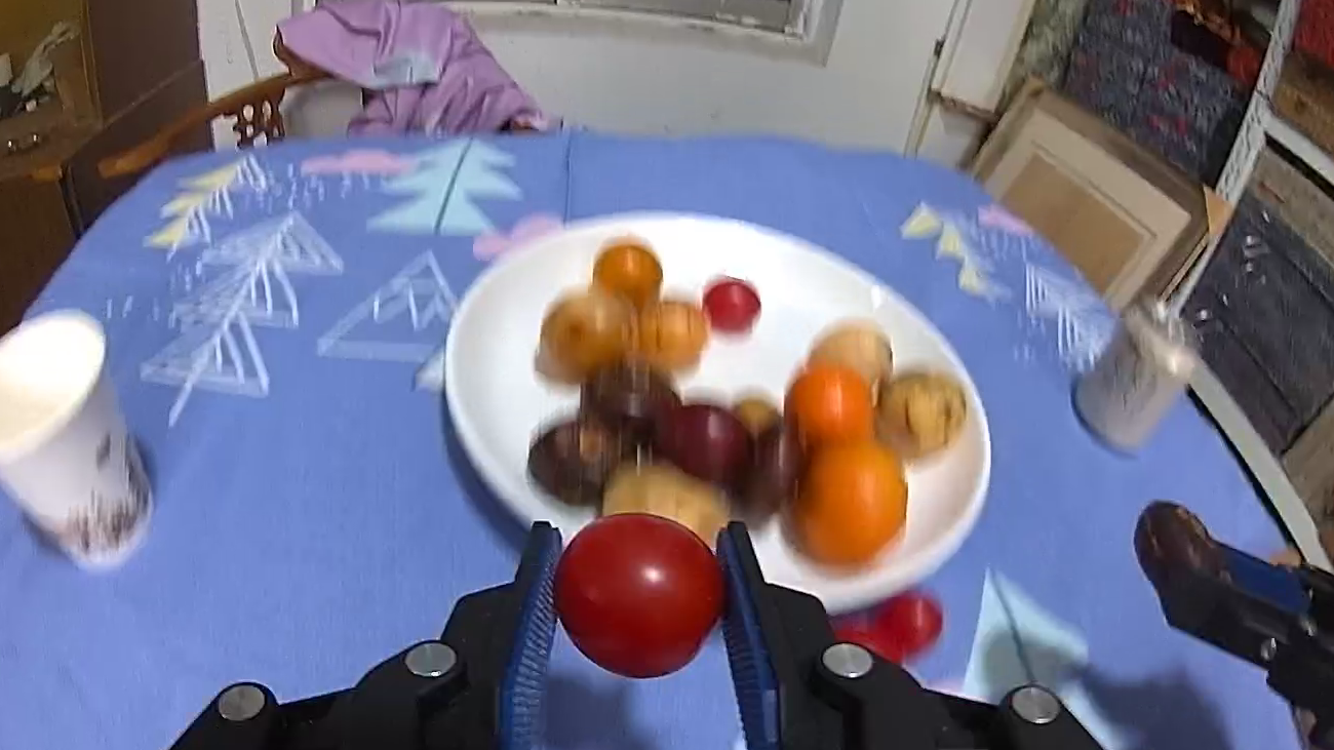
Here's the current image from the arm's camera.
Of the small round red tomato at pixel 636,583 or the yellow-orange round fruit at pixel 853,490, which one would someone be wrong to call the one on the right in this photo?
The small round red tomato
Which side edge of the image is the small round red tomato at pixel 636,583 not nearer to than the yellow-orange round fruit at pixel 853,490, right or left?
Right
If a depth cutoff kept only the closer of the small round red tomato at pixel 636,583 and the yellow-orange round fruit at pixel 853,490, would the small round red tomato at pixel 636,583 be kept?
Yes
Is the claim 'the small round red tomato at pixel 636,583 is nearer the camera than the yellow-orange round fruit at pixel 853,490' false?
No
